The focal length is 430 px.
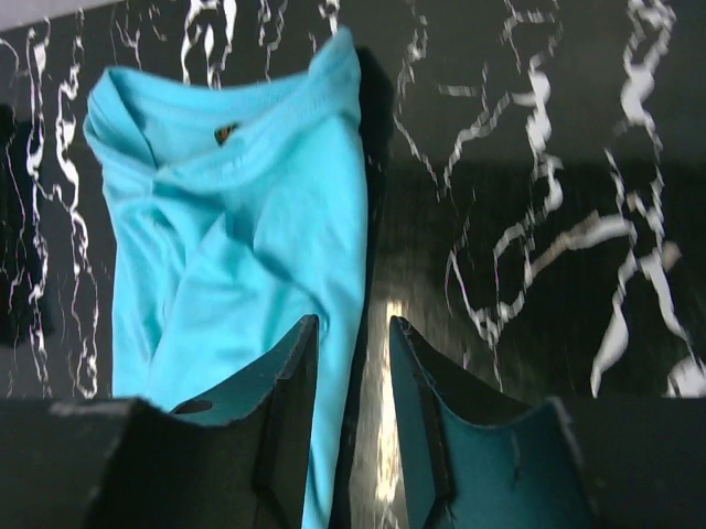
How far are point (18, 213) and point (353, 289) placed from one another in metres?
0.30

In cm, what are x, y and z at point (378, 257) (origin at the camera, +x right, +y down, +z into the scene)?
(1.0, -0.6, 20.5)

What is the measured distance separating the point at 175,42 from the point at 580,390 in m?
0.28

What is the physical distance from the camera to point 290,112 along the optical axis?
0.19 m

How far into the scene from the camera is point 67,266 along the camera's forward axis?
314mm

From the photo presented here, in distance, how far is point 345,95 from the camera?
18.2cm

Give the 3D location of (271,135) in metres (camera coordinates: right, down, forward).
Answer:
(-0.039, -0.061, 0.197)

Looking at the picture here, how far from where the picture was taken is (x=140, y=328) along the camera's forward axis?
10.40 inches

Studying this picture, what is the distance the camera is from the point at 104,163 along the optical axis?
258 mm

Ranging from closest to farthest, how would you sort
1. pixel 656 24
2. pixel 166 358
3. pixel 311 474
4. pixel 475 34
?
pixel 656 24 → pixel 475 34 → pixel 311 474 → pixel 166 358

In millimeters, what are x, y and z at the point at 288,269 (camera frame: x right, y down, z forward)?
(-34, 0, 215)

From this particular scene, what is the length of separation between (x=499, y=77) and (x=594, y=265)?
0.08 meters

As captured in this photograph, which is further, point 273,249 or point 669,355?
point 273,249

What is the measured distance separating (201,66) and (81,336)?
0.699 ft

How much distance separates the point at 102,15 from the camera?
276mm

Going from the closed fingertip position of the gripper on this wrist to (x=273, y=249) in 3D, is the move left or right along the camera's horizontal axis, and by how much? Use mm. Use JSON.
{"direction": "left", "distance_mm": 41}

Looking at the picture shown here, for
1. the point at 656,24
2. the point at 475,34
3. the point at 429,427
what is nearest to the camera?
the point at 429,427

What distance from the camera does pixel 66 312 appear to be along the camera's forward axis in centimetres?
32.0

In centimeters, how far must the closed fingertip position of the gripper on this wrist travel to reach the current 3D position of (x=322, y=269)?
6.2

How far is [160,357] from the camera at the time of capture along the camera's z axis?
23.5 cm

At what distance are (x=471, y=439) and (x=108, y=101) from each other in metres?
0.29

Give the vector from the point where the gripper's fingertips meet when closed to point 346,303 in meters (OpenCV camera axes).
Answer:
(-0.003, -0.003, 0.055)

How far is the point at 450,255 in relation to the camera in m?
0.19

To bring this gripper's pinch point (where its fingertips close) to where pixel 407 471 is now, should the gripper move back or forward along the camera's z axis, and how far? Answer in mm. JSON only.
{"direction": "back", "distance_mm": 51}

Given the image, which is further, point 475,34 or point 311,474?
point 311,474

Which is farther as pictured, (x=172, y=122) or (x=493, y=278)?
(x=172, y=122)

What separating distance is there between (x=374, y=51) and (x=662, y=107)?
11.8 centimetres
